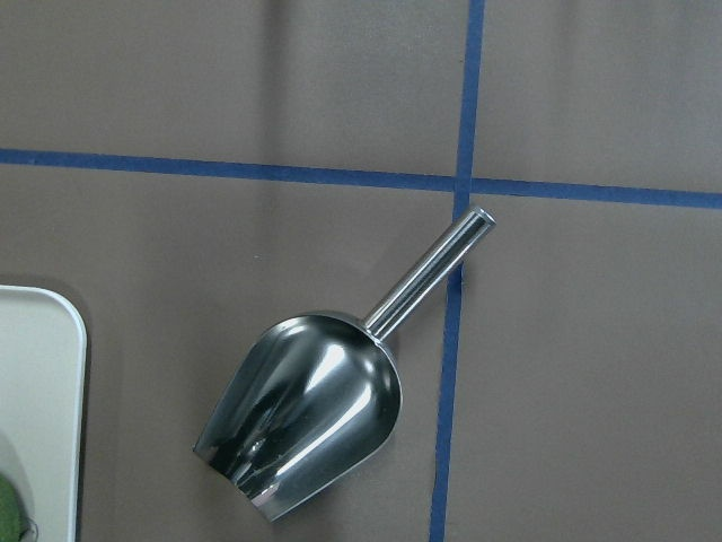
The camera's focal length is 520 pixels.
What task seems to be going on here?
No task is clearly under way, as the scoop is just lying on the surface with nothing in it.
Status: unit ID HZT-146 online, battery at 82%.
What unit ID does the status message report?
The unit ID is HZT-146.
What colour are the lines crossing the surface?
The lines are blue.
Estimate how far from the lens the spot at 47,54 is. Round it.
0.35 m.
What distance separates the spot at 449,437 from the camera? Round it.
0.35 m.
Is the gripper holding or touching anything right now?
No gripper can be seen in the photo, and nothing appears to be held.
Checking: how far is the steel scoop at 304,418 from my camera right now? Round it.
0.32 m.
